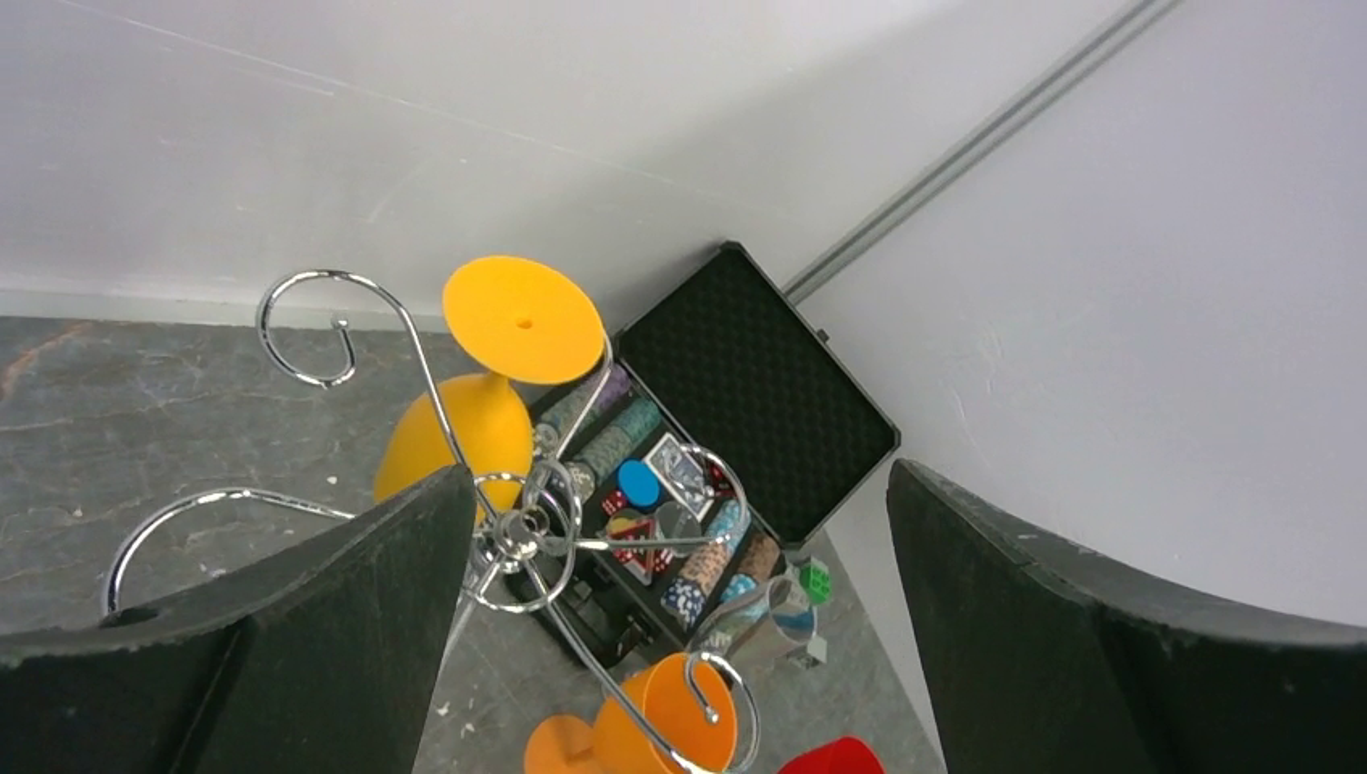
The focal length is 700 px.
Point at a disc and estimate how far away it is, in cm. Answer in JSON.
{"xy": [524, 321], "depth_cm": 32.5}
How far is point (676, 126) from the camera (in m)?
0.644
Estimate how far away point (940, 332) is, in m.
0.923
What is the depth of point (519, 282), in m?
0.335
